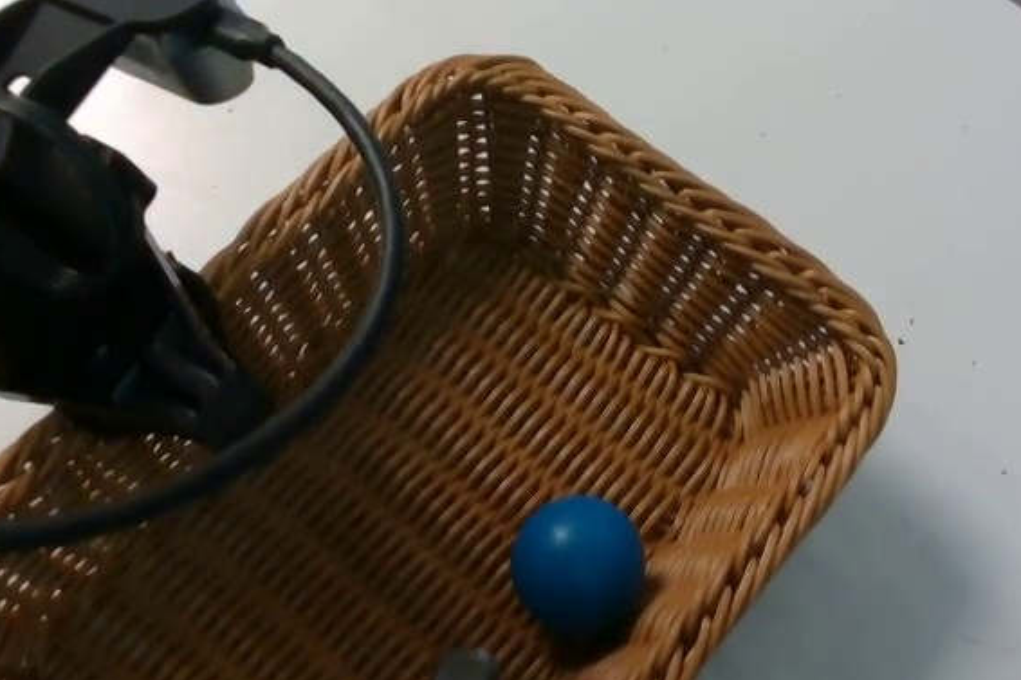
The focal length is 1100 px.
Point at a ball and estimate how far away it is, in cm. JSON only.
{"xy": [578, 570], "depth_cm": 33.9}
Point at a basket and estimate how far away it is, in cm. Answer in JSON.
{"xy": [814, 356], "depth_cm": 36.2}
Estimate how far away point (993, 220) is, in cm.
44.1
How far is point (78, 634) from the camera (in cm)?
36.8
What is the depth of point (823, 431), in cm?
33.8
